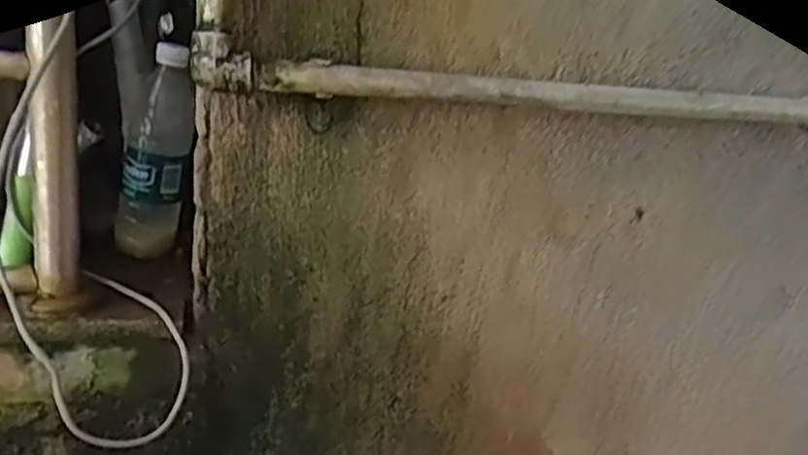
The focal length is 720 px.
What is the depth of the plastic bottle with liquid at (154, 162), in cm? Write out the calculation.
Edge pixels: (165, 41), (147, 258)
Actual size: about 23.3 cm
Apparent size = sqrt((165 - 147)^2 + (258 - 41)^2) = 218 px
Depth = focal length * actual size / apparent size = 720 * 23.3 / 218 = 77.0 cm
